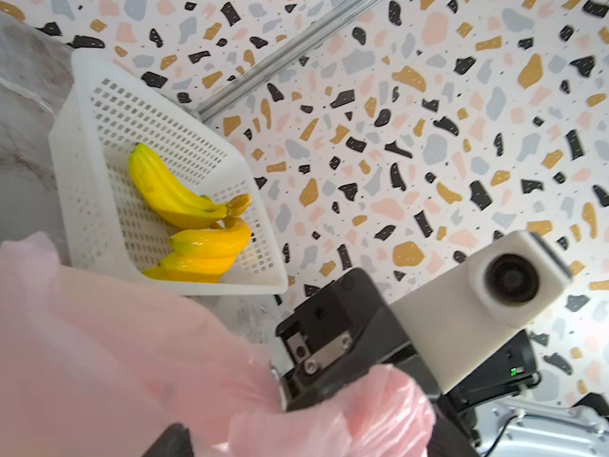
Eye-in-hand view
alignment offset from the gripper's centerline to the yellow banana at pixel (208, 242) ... 13.0 centimeters left / 12.6 centimeters down
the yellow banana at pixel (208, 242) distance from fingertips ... 38.5 centimeters
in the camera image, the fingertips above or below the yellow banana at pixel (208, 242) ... below
